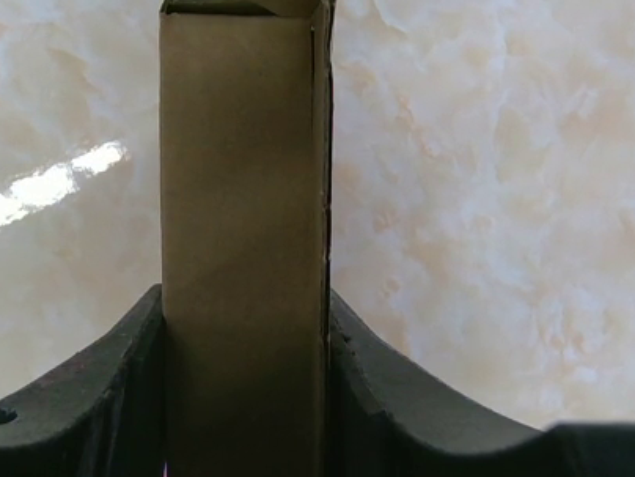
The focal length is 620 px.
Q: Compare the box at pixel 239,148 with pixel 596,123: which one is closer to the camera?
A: box at pixel 239,148
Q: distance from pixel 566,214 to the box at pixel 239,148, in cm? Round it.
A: 23
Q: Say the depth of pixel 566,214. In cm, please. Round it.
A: 30
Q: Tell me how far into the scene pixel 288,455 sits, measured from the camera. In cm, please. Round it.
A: 12
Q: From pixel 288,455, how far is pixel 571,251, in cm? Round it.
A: 22
